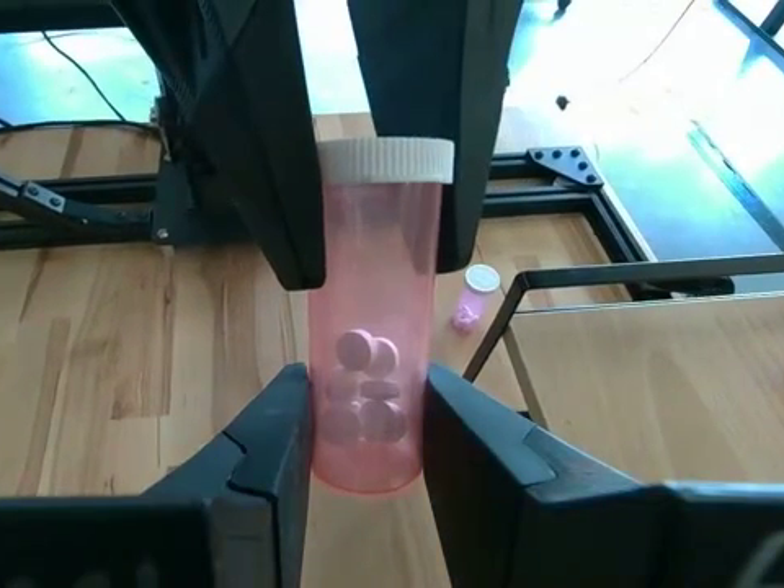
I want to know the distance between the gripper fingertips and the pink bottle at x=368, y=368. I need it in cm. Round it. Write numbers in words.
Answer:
two centimetres
